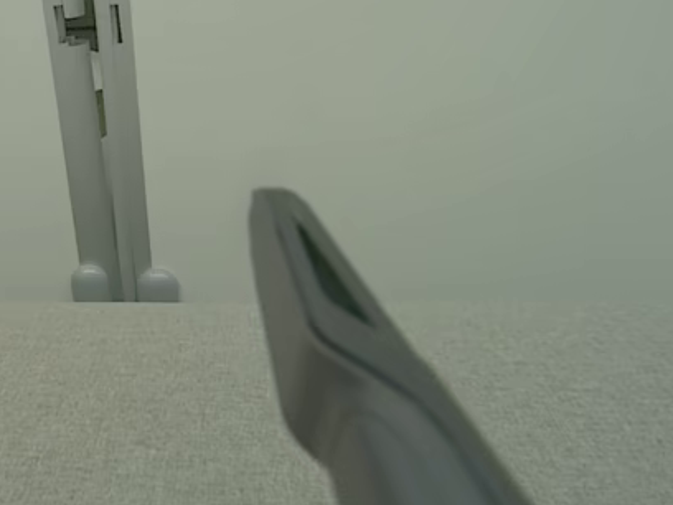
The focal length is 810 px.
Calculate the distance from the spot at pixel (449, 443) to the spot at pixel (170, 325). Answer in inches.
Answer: 15.7
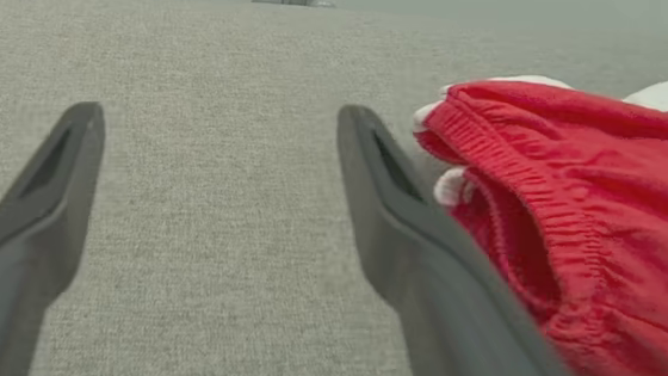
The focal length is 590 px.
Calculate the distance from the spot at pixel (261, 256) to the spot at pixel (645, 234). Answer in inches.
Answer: 5.2
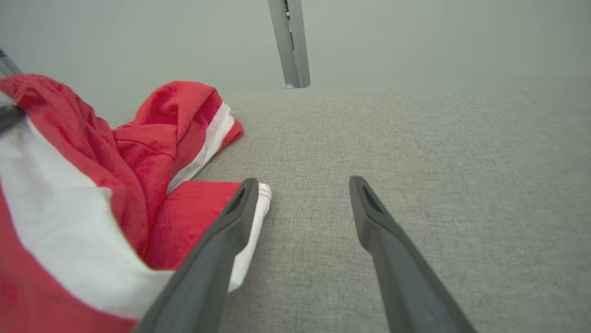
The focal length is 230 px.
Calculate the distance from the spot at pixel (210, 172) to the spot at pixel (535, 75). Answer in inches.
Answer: 16.1
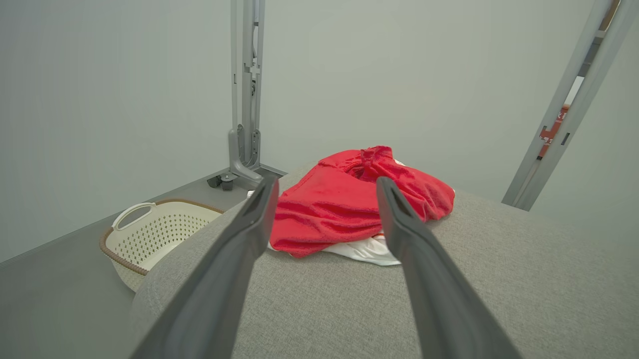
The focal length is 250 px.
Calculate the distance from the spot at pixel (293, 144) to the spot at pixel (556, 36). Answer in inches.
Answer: 34.3
